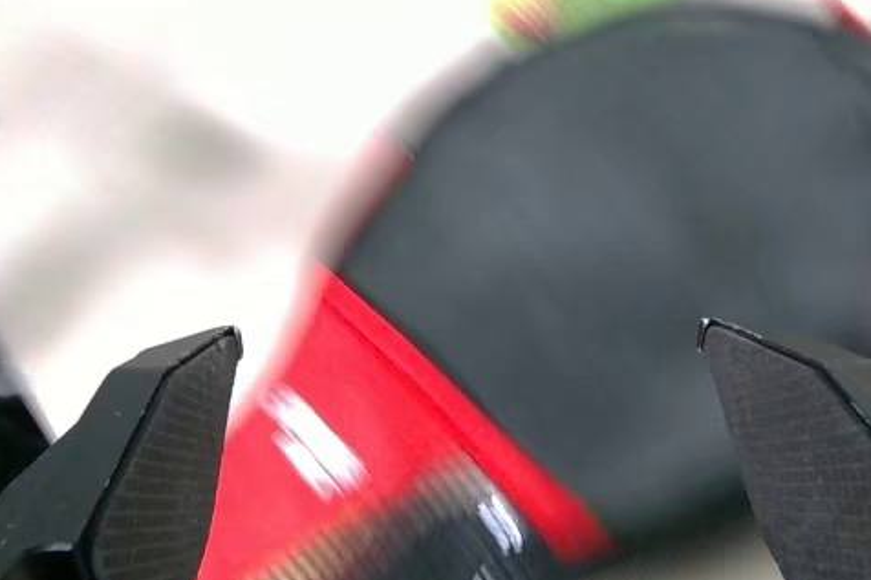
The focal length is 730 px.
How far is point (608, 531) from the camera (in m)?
0.17
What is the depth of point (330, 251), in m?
0.25
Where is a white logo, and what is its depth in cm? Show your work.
Pixel: (315, 451)
Opposite edges: (290, 462), (327, 427)
Size in pixels = √((327 - 290)² + (462 - 427)²) = 51 px
Physical size ≈ 1.5 cm
Depth = focal length · physical size / size in pixels = 730 · 1.5 / 51 = 21.5 cm
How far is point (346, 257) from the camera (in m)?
0.24
